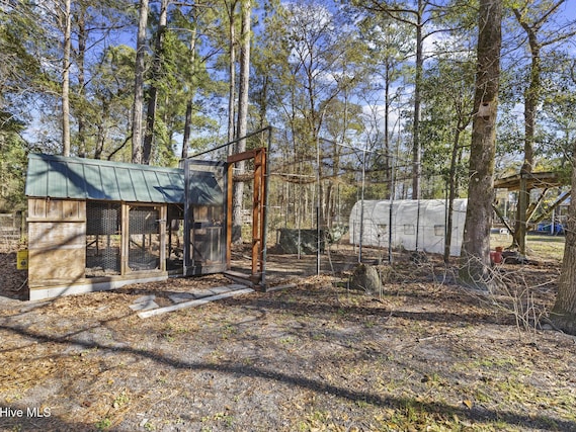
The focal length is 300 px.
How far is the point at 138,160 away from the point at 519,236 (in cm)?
1274

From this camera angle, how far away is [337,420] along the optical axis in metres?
2.25

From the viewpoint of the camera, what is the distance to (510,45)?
16.6 feet

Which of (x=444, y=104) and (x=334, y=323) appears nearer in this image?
(x=334, y=323)

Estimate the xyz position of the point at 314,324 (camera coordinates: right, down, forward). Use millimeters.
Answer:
(364, 1517, 4175)

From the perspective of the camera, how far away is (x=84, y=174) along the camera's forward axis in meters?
5.36

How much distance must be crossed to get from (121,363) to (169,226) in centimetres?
395

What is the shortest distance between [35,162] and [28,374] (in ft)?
12.6

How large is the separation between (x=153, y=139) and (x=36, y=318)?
11.0 meters

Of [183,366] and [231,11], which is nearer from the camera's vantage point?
[183,366]

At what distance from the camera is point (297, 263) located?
870 centimetres

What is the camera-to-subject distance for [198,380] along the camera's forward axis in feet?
8.94

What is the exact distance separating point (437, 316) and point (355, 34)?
14.5 m

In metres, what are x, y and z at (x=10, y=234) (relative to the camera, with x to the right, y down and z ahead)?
(-11.29, 0.75, 11.90)

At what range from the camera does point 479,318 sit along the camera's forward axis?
449cm

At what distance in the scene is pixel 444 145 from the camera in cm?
886

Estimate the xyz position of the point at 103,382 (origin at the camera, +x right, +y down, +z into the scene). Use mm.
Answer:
(-1649, 1494, 2630)

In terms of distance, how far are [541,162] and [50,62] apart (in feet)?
53.0

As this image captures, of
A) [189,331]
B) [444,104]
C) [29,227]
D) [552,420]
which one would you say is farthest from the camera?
[444,104]

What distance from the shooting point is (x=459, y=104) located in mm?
7358

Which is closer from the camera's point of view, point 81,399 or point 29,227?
point 81,399

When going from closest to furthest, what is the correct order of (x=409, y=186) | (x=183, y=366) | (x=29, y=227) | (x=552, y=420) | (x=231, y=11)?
1. (x=552, y=420)
2. (x=183, y=366)
3. (x=29, y=227)
4. (x=231, y=11)
5. (x=409, y=186)

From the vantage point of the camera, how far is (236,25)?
11.6 metres
